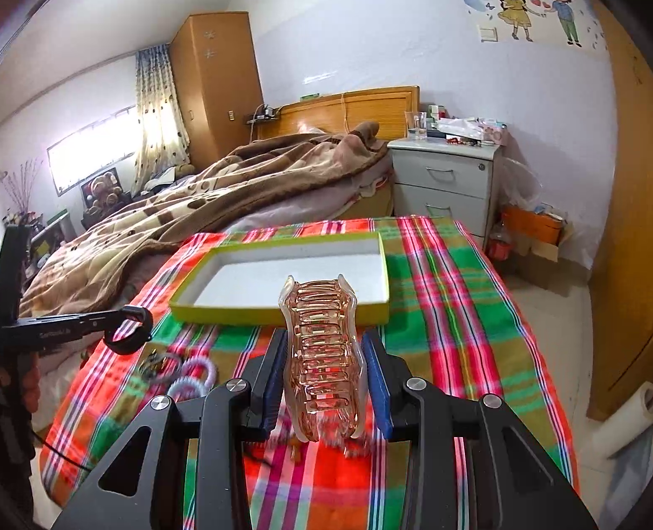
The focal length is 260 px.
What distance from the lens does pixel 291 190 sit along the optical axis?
0.731 metres

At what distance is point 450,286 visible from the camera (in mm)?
292

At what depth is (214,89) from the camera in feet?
5.285

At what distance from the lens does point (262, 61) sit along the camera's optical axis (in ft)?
5.611

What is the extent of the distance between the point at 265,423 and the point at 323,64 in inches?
77.31

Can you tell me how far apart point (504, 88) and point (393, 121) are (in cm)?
64.1

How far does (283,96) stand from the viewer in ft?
5.832

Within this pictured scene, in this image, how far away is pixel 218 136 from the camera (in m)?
1.805

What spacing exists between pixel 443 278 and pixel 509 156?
3.603 ft

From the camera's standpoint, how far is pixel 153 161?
2019mm

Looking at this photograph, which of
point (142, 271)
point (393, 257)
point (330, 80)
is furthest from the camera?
point (330, 80)

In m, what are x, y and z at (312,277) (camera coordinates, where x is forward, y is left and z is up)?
(0.352, 0.019, -0.017)

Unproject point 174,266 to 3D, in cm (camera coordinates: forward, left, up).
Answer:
(43.6, 29.2, -0.1)

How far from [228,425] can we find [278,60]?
2361 mm

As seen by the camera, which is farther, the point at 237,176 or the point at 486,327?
the point at 237,176

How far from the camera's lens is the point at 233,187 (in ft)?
3.352

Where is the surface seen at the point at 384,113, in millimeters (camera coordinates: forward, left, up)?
(1192, -312, 819)

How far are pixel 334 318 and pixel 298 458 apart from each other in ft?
0.426

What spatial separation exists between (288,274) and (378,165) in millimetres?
759

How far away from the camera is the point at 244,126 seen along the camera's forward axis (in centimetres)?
191.3

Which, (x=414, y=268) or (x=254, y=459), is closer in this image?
(x=254, y=459)

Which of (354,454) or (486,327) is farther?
(486,327)

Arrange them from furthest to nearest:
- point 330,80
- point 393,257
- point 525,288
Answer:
1. point 330,80
2. point 525,288
3. point 393,257
